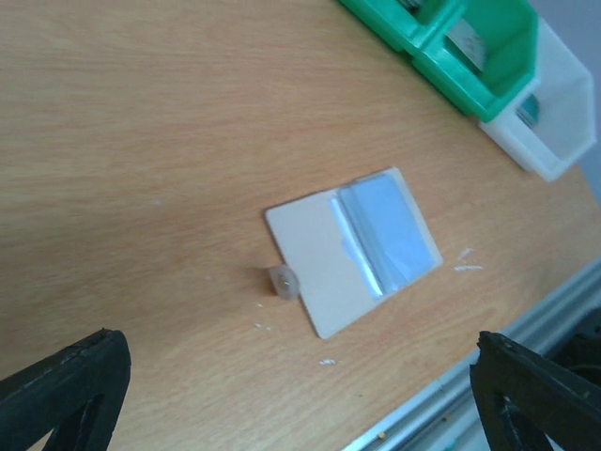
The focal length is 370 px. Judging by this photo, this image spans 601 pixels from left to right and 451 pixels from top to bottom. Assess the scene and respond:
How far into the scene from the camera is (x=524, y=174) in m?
0.488

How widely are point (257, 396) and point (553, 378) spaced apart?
0.202 meters

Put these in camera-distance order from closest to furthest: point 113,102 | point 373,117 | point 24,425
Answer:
point 24,425
point 113,102
point 373,117

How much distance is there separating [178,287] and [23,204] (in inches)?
3.90

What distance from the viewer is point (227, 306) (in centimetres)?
24.5

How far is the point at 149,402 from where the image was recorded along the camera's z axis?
0.207 metres

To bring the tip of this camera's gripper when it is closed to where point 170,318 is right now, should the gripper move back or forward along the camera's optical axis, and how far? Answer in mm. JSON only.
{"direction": "forward", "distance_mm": 130}

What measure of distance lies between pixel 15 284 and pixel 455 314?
1.116 feet

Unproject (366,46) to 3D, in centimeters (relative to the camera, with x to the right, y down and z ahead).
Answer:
(7.7, -19.7, 40.8)

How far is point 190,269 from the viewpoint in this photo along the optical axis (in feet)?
0.790

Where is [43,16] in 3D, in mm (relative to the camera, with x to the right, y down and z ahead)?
(-171, -139, 246)

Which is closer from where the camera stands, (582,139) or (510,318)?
(510,318)

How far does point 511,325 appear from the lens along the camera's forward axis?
0.380 m

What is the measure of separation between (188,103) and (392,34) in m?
0.243

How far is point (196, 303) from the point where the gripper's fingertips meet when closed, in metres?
0.156

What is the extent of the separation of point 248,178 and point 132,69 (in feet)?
0.376

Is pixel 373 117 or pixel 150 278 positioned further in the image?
pixel 373 117

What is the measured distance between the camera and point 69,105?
0.774ft

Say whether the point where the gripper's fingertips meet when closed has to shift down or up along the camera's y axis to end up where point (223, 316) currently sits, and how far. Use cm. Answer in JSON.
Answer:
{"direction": "down", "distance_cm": 2.8}

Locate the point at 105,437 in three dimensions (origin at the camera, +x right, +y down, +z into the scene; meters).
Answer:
(-0.044, 0.050, 0.084)

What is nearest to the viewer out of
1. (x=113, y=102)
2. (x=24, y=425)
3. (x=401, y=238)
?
(x=24, y=425)

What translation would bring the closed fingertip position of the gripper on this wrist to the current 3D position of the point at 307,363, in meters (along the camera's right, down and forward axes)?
(0.006, 0.066, 0.165)

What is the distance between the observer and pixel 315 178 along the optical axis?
31.4 cm

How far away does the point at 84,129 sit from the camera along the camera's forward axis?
0.236 m

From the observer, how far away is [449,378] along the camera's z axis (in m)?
0.323

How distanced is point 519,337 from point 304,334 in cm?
25.9

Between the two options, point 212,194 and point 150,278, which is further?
point 212,194
